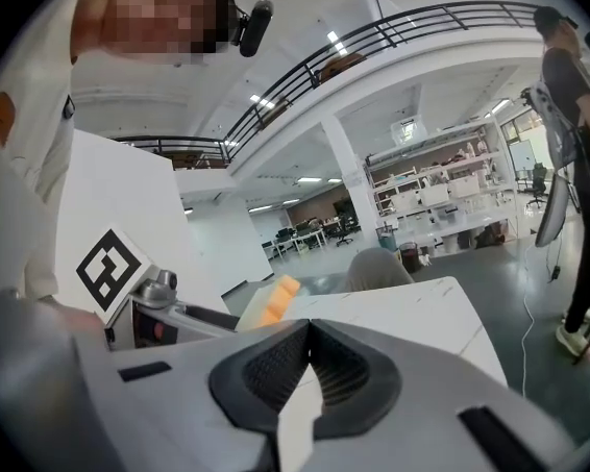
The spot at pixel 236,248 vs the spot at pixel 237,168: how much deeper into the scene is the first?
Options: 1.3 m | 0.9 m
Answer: 1.3 m
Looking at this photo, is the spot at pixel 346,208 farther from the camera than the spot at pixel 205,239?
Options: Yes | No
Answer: Yes
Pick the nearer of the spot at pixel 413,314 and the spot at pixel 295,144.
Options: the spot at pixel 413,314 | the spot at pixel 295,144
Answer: the spot at pixel 413,314
